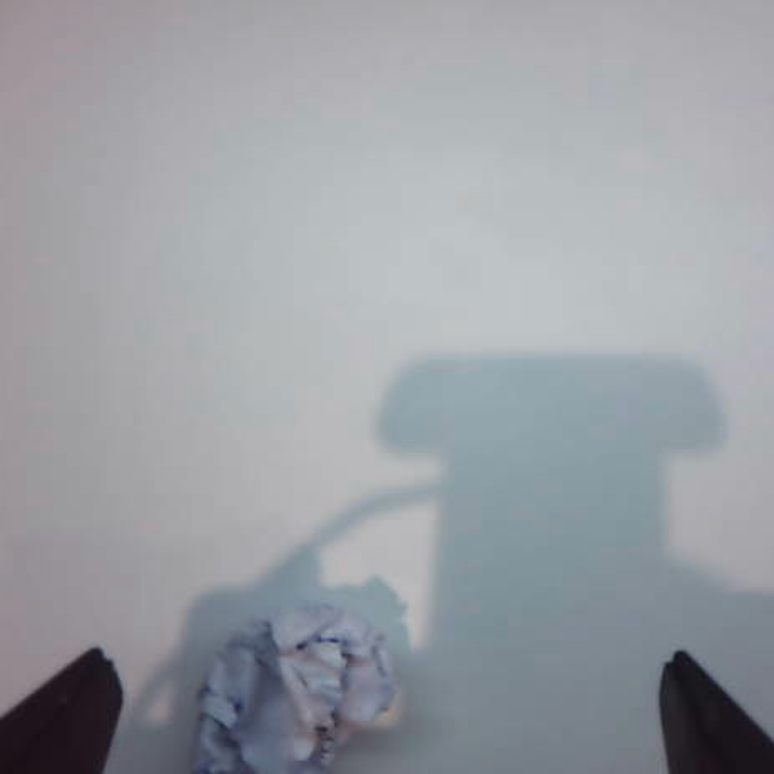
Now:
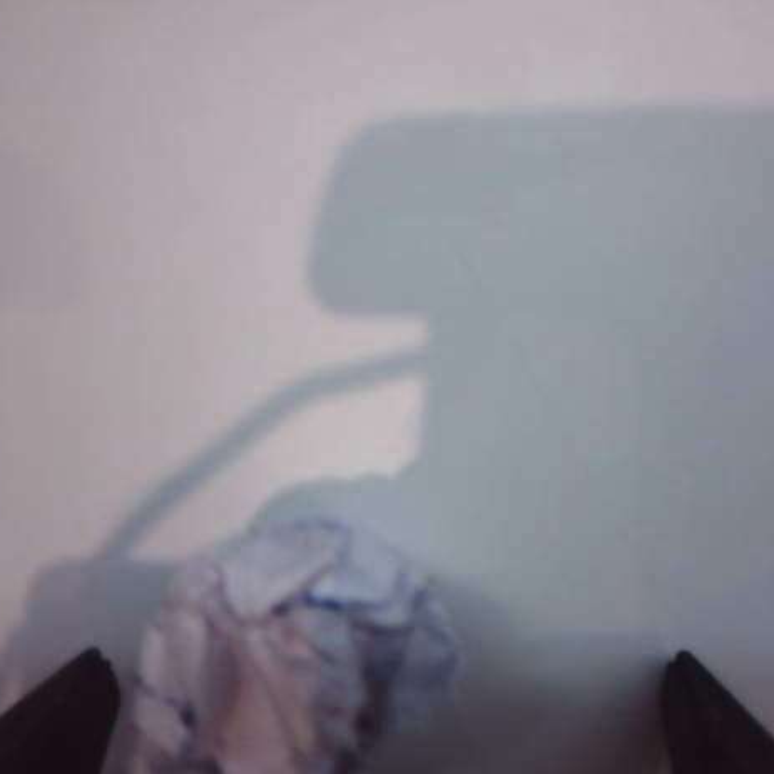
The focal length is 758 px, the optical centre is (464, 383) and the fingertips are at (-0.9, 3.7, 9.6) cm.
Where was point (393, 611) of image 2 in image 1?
[362, 649]
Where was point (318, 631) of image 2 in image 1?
[324, 654]
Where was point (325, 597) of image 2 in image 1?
[328, 637]
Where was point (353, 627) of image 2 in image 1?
[341, 655]
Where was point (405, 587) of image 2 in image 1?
[368, 639]
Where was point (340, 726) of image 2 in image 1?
[325, 715]
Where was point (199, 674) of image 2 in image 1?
[249, 683]
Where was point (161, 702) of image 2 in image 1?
[222, 700]
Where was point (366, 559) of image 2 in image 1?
[350, 622]
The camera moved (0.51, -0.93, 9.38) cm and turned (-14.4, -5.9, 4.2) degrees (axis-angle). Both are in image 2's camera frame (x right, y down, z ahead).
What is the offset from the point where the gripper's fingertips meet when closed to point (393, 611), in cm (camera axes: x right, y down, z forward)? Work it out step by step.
Same point in image 1: (362, 649)
Lens distortion: small
Corrected for the turn = (362, 649) rotated by (14.4, 5.9, -4.2) degrees = (456, 451)
Disparity in y = 451 - 611 = -160 px
Pixels from centre = 451 - 383 = 68 px
Depth = (focal length · move down - pixels from centre · move ahead) / disparity = (758 · (-0.93) - 68 · 9.38) / (-160) = (-704.94 - 637.84) / (-160) = -1342.78 / (-160) = 8.4 cm
Right of the camera = (x - centre x) · depth / focal length = (393 - 464) · 8.4 / 758 = -0.8 cm
Down from the camera = (y - centre y) · depth / focal length = (611 - 383) · 8.4 / 758 = 2.5 cm
Offset = (right, down, depth) - fingertips = (-0.8, 2.5, 8.4) - (-0.9, 3.7, 9.6) = (0.1, -1.2, -1.2) cm
Between the fingers? maybe
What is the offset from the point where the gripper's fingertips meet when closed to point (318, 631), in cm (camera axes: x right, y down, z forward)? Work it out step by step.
Same point in image 1: (324, 654)
Lens distortion: small
Corrected for the turn = (324, 654) rotated by (14.4, 5.9, -4.2) degrees = (421, 457)
Disparity in y = 457 - 631 = -174 px
Pixels from centre = 457 - 383 = 74 px
Depth = (focal length · move down - pixels from centre · move ahead) / disparity = (758 · (-0.93) - 74 · 9.38) / (-174) = (-704.94 - 694.12) / (-174) = -1399.06 / (-174) = 8.0 cm
Right of the camera = (x - centre x) · depth / focal length = (318 - 464) · 8.0 / 758 = -1.5 cm
Down from the camera = (y - centre y) · depth / focal length = (631 - 383) · 8.0 / 758 = 2.6 cm
Offset = (right, down, depth) - fingertips = (-1.5, 2.6, 8.0) - (-0.9, 3.7, 9.6) = (-0.6, -1.1, -1.6) cm
Between the fingers? maybe
